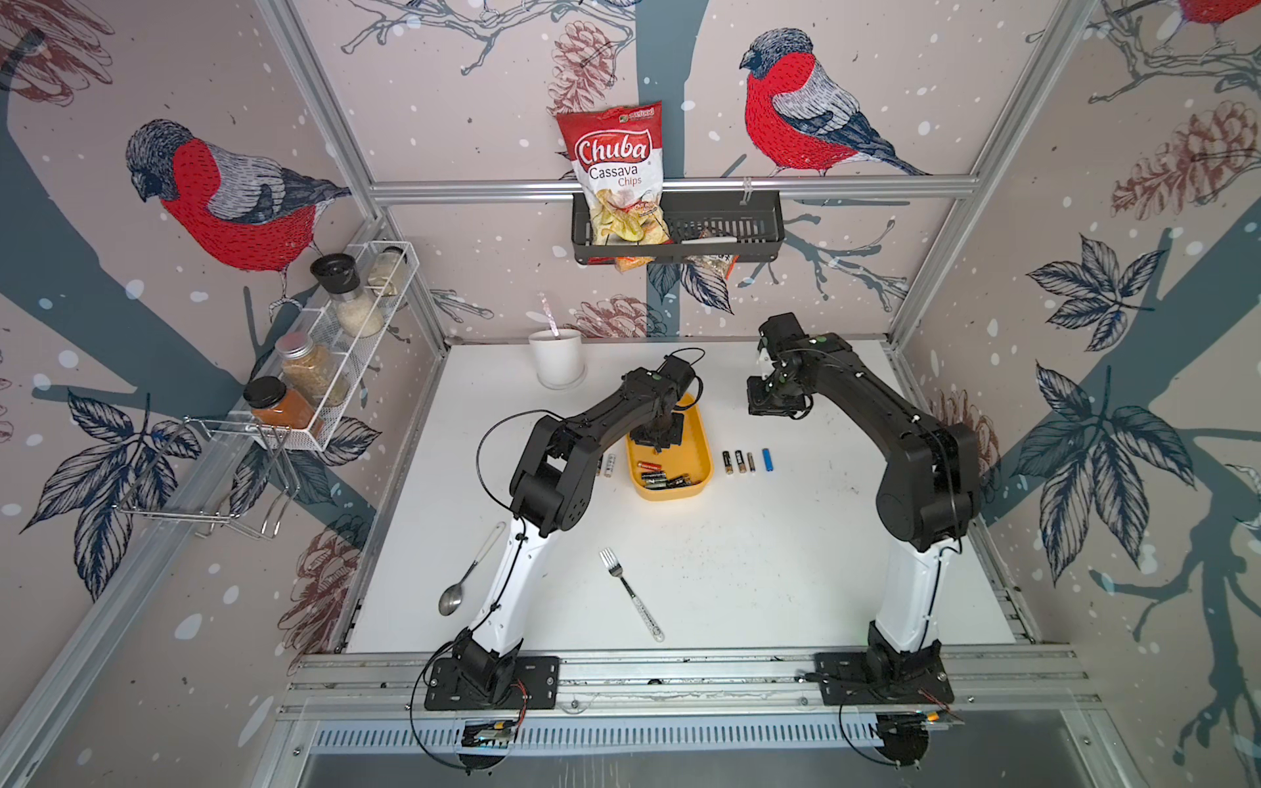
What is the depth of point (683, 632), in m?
0.80
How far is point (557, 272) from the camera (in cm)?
112.8
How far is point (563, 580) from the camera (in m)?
0.86
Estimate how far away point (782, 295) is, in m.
1.21
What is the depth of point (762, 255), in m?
0.94
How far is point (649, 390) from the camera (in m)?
0.76
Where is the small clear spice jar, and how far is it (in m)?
(385, 272), 0.859 m
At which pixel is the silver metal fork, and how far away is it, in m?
(608, 555), 0.875 m
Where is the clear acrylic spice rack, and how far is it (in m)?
(353, 295), 0.763 m
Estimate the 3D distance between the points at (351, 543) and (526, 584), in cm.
49.7
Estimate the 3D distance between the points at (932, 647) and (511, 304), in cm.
103.9
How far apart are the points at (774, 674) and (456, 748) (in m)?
0.49
